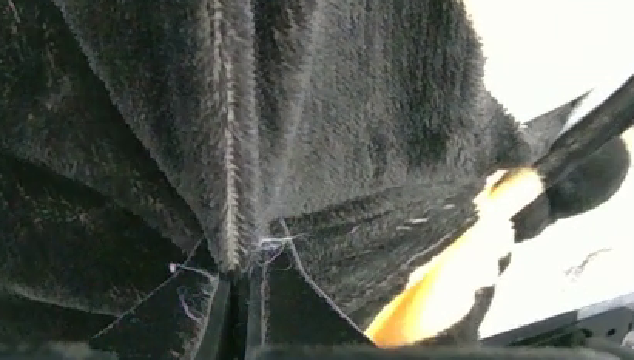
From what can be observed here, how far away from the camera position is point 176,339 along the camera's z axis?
3.16 inches

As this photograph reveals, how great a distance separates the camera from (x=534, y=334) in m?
0.557

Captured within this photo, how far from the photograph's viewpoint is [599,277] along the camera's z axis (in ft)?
2.004

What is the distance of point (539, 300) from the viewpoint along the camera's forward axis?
55.2 centimetres

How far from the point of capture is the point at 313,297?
3.80 inches

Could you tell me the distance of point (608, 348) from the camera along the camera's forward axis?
596 mm

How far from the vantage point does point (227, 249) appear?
117 millimetres

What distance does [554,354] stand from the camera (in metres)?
0.036
